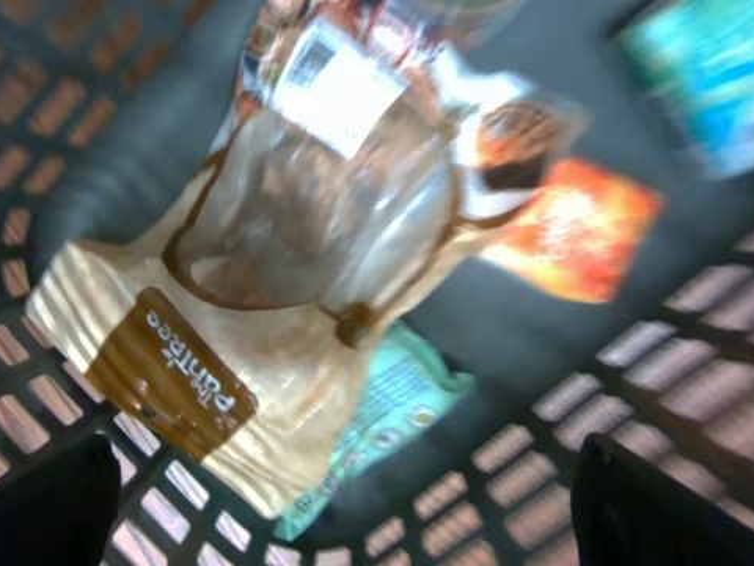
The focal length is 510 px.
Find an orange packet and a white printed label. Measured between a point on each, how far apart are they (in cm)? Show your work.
Orange packet: at (570, 228), depth ≈ 21.3 cm
White printed label: at (343, 85), depth ≈ 20.7 cm
Gap in the image plane ≈ 11.2 cm
Depth gap = 21.3 − 20.7 = 0.6 cm
Total distance = √(gap in the image plane² + depth gap²) = √(11.2² + 0.6²) = 11.2 cm
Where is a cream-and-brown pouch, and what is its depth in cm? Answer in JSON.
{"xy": [274, 299], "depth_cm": 22.1}
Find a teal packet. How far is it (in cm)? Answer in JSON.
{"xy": [398, 411], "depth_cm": 23.4}
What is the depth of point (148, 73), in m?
0.23
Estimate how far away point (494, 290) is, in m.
0.24
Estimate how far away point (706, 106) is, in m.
0.20
